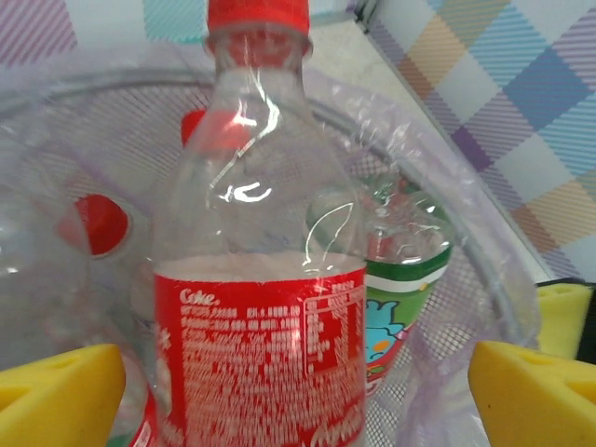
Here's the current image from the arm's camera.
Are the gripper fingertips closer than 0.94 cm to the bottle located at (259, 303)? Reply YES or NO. NO
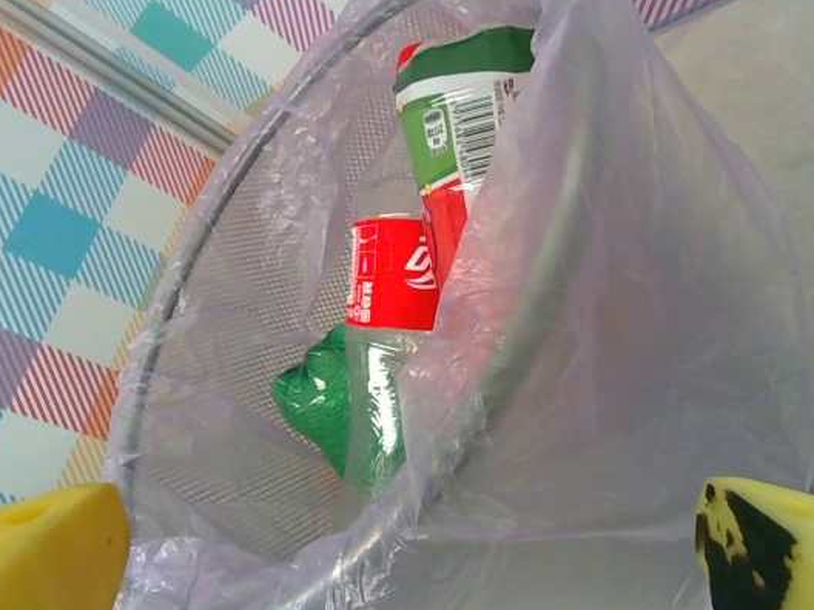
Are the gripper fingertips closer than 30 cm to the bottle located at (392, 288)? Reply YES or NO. YES
